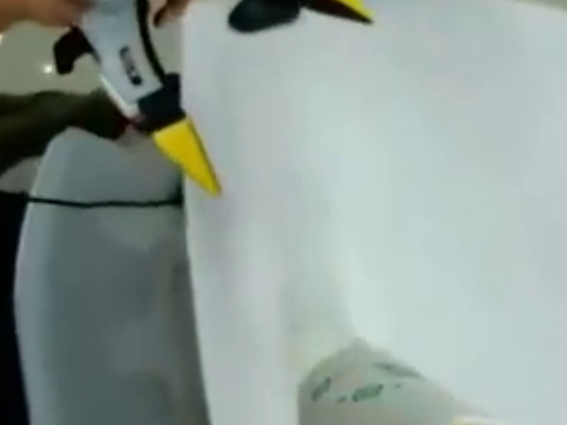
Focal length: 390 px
What's nearer the camera in this picture, the grey chair at 102,341 or the table at 514,212? the grey chair
What's nearer the camera in this picture, the point at 109,376 or the point at 413,359? the point at 109,376
What's nearer the camera in this picture, the point at 87,390 or the point at 319,352? the point at 87,390
What's nearer the camera in this picture, the point at 102,203 or the point at 21,335? the point at 21,335
From this vantage point, how far off is the point at 111,363? Use metres. 0.332 meters
